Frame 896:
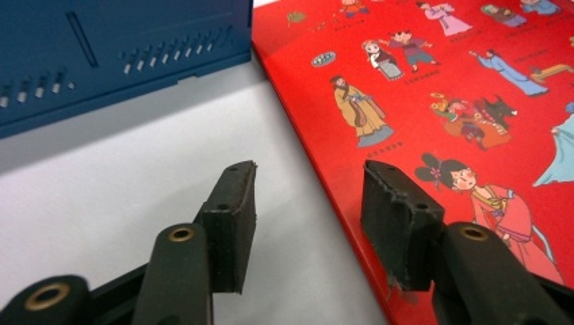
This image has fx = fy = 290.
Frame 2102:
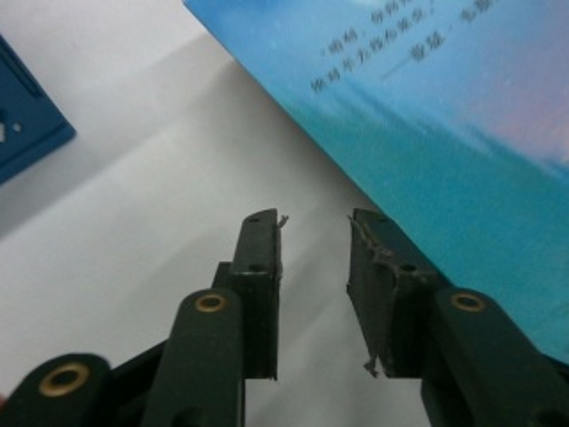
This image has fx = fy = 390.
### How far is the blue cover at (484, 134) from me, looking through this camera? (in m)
0.113 m

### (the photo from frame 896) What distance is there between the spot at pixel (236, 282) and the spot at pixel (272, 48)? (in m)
0.139 m

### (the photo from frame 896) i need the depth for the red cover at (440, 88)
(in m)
0.137 m

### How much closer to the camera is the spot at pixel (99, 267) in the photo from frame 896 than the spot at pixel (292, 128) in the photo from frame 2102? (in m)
0.048 m

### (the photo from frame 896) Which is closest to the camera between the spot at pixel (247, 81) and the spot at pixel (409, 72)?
the spot at pixel (409, 72)

